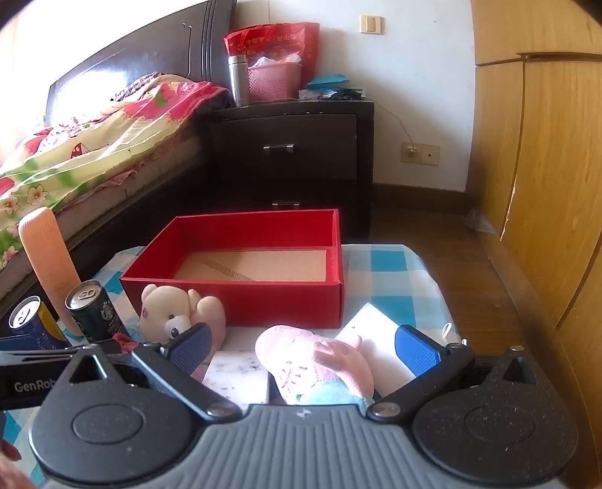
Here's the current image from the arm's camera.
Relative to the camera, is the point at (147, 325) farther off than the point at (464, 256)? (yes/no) No
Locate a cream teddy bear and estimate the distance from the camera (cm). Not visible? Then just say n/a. (169, 308), 27.5 centimeters
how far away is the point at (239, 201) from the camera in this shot 90.8 centimeters
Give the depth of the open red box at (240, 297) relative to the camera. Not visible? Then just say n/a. 29.8 centimeters
